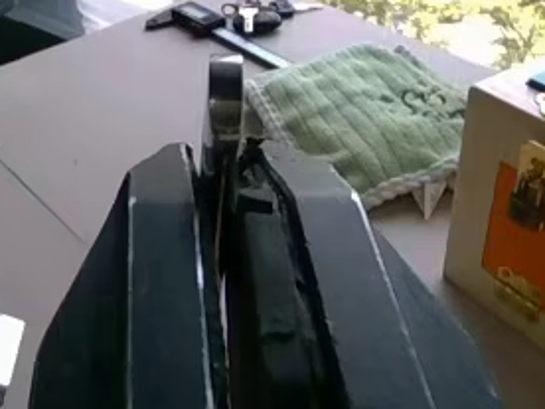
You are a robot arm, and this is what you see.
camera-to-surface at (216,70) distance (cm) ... 9
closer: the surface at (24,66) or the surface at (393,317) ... surface at (393,317)
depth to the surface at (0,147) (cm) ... 59
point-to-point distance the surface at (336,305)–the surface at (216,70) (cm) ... 3
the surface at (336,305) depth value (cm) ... 7
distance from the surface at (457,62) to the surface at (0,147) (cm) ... 35
